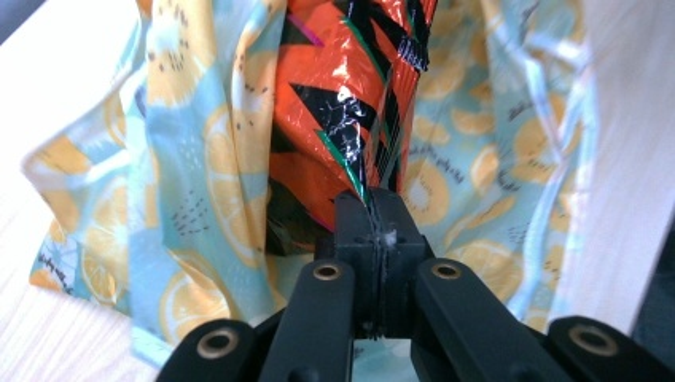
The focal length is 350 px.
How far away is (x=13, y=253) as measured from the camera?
26.4 centimetres

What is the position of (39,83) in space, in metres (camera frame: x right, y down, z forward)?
(-0.287, -0.104, 0.329)

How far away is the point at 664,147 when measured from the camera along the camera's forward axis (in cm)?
22.1

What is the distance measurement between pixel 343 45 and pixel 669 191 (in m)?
0.227

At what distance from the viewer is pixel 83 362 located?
226mm

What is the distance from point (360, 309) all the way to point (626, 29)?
0.311 metres

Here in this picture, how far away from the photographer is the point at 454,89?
0.853ft

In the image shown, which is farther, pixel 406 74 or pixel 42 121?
pixel 42 121

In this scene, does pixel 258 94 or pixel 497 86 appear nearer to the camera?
pixel 258 94

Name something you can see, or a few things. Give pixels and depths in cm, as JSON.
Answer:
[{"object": "shiny orange-and-black snack packet", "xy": [343, 96], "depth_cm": 12.1}]

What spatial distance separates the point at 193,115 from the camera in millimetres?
110

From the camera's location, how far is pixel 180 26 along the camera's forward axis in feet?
0.336

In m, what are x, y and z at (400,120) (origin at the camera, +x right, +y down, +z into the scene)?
(0.026, -0.030, 0.145)

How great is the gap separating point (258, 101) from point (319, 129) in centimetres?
2.6

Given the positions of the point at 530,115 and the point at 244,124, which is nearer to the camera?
the point at 244,124

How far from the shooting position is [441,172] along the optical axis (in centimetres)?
23.8

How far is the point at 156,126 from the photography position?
108 mm

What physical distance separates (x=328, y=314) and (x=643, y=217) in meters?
0.239
